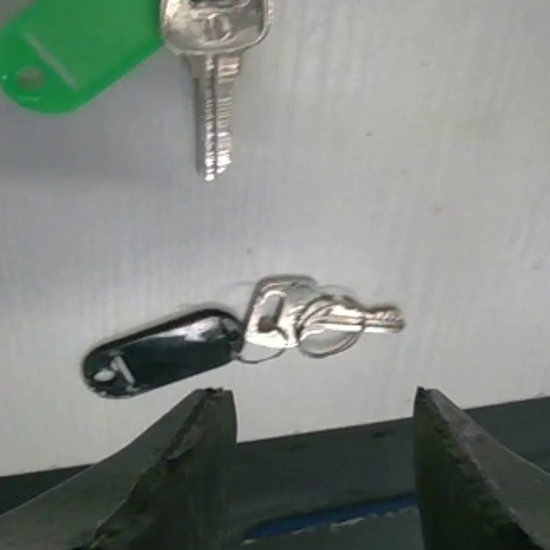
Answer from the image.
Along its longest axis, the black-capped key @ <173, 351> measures 48mm.
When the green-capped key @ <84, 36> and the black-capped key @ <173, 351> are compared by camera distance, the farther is the black-capped key.
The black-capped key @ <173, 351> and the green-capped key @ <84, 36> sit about 96mm from each other.
